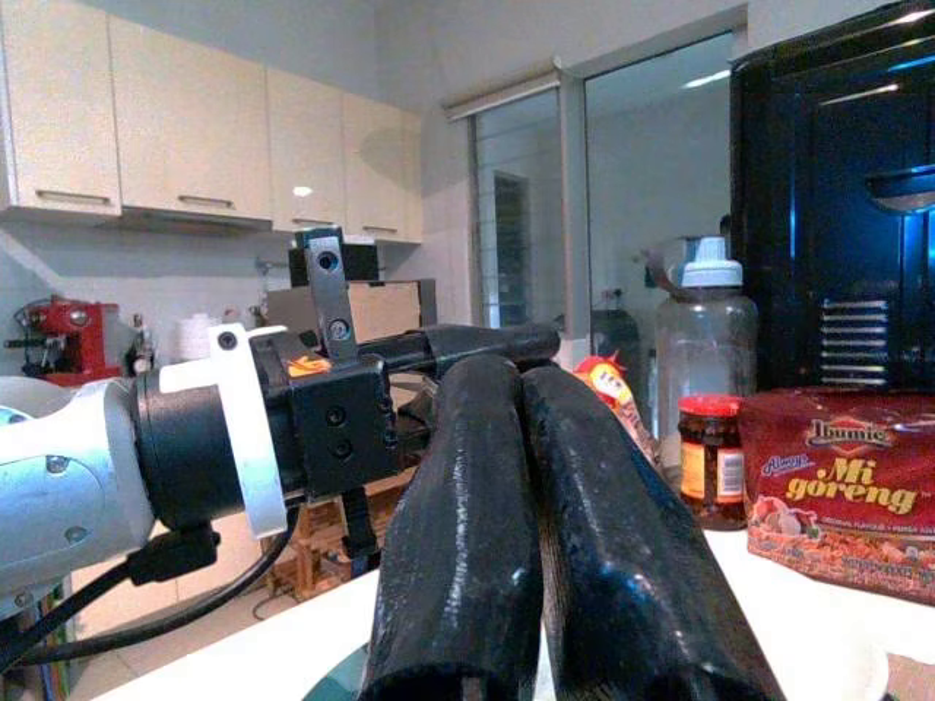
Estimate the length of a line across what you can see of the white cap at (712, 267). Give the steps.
True size ≈ 4.7 cm
Opposite edges: (712, 237), (712, 285)
Size in the image = 285 − 237 = 48 px
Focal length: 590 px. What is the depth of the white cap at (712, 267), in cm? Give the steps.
Distance = focal length × true size / size in the image = 590 × 4.7 / 48 = 57.8 cm
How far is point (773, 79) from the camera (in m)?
0.579
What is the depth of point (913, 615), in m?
0.336
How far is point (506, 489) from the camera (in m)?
0.061
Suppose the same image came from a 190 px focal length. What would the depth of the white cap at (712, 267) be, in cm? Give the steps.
Distance = focal length × true size / size in the image = 190 × 4.7 / 48 = 18.6 cm
